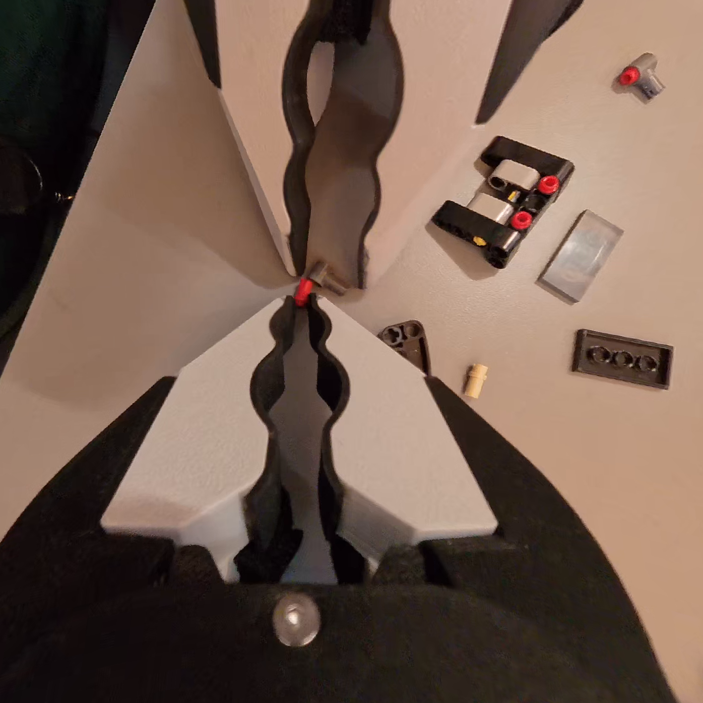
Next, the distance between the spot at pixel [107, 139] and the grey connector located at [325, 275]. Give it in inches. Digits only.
4.2
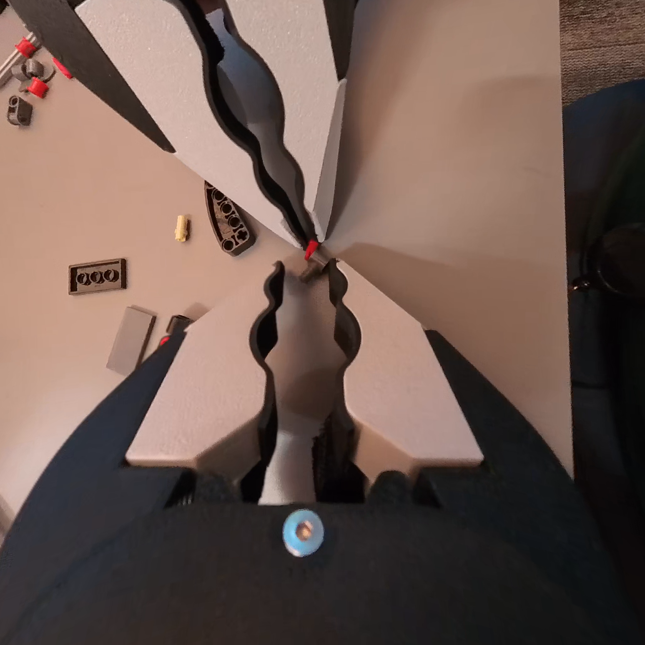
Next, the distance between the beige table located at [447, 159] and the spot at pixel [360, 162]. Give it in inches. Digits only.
1.5
